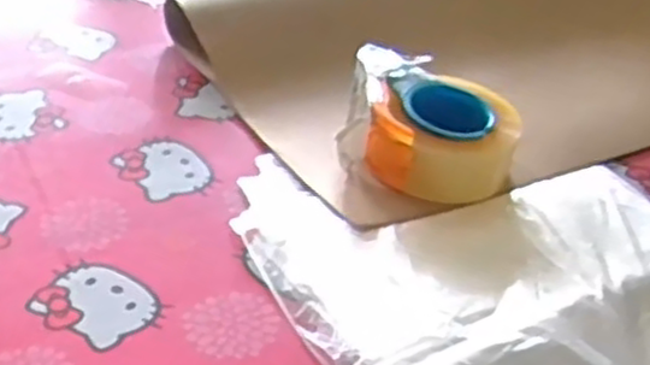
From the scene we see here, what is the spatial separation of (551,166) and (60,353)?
0.480m

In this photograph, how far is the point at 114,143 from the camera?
745 mm

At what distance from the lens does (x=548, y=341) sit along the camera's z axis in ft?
1.929

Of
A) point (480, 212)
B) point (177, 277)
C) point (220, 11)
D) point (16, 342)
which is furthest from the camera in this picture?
point (220, 11)

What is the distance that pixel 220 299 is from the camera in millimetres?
612

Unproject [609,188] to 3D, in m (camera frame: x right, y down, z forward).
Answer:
(0.247, 0.006, 0.760)

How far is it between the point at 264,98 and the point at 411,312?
0.987 feet

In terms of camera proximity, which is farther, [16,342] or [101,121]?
[101,121]

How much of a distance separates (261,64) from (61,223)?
0.277m

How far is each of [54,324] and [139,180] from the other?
17.3 centimetres

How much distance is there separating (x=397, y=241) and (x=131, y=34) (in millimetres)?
412

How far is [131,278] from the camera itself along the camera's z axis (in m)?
0.618

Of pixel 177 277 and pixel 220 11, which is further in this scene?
pixel 220 11

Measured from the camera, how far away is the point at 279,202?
2.302 ft

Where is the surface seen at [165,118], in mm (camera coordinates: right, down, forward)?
(-148, -59, 788)

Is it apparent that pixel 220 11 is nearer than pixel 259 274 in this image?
No

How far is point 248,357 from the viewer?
0.569 m

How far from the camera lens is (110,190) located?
69.2cm

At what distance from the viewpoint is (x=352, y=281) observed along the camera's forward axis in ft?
2.055

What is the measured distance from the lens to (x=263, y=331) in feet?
1.929

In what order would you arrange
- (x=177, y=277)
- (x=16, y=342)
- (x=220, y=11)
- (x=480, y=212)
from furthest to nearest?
(x=220, y=11)
(x=480, y=212)
(x=177, y=277)
(x=16, y=342)

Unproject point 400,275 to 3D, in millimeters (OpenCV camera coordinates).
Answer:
(55, 69, 631)

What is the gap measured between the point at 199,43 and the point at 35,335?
37.1 cm
